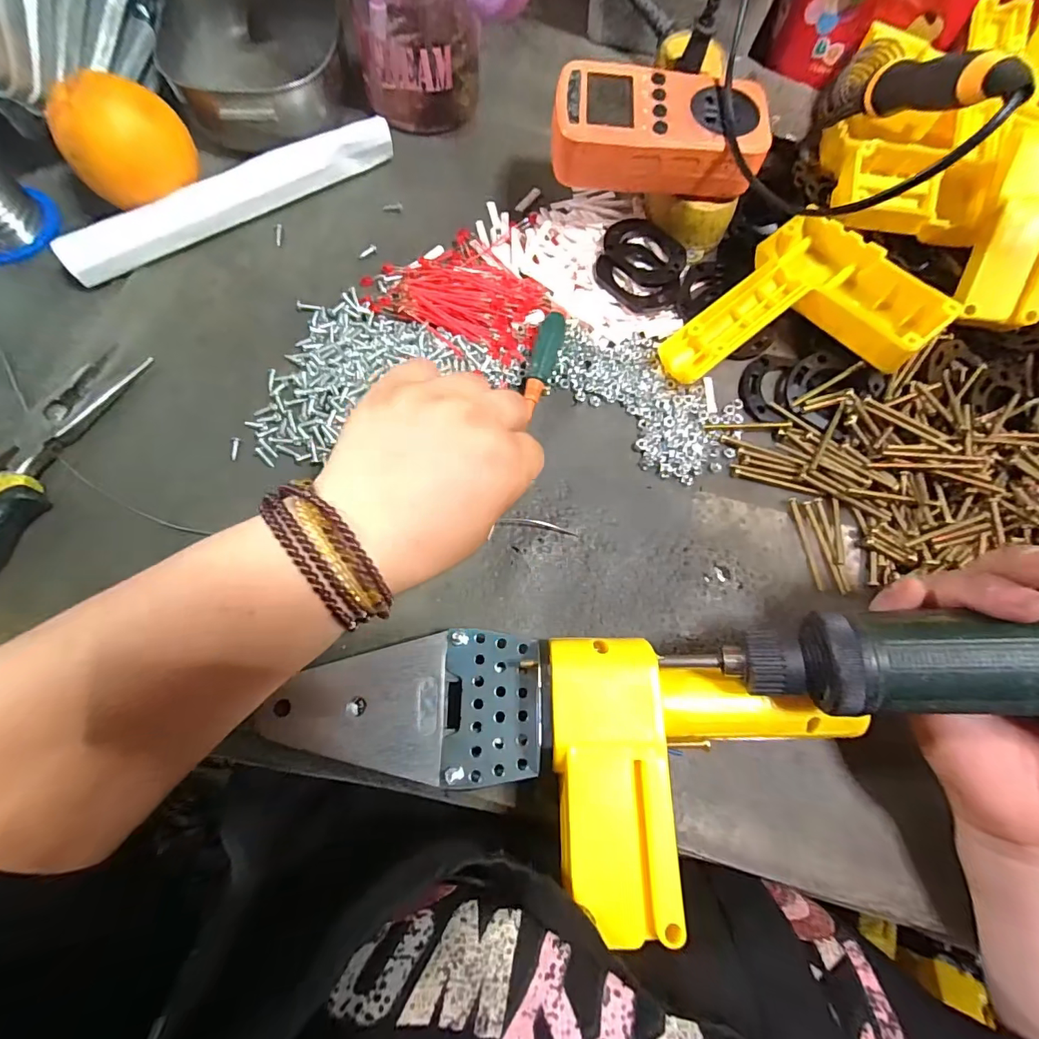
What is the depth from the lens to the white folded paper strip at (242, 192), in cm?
31.8
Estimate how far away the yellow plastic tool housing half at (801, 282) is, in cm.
29.7
